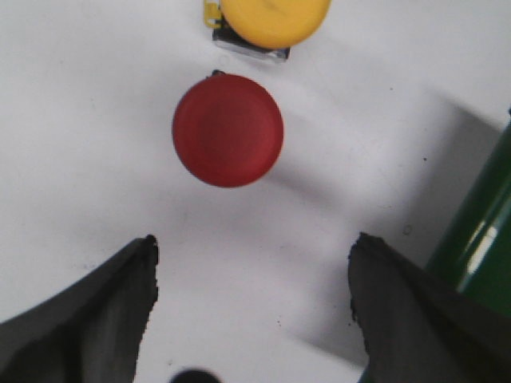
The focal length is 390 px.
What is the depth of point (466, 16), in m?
0.213
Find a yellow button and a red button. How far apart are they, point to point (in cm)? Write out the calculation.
Yellow button: at (272, 24), depth ~ 12.9 cm
Red button: at (227, 127), depth ~ 13.3 cm
Difference in the image plane ~ 3.6 cm
Depth difference = 13.3 - 12.9 = 0.4 cm
Total distance = sqrt(difference in the image plane**2 + depth difference**2) = sqrt(3.6**2 + 0.4**2) = 3.6 cm
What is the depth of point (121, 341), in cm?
8.9
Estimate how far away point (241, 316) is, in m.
0.230
